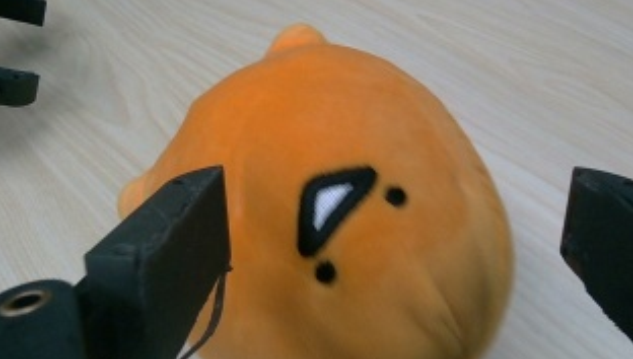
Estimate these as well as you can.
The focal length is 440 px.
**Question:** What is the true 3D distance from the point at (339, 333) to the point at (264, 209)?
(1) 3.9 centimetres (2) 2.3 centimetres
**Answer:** 1

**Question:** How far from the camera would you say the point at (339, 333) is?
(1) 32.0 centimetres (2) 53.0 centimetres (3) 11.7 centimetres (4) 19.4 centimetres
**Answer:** 3

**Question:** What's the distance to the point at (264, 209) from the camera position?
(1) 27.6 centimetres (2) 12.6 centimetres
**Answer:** 2

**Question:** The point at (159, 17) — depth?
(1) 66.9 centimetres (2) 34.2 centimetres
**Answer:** 2

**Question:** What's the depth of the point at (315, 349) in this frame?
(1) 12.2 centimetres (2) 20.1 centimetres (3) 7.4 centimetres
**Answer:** 1

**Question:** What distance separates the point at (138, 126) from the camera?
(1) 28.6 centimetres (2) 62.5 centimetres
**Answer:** 1

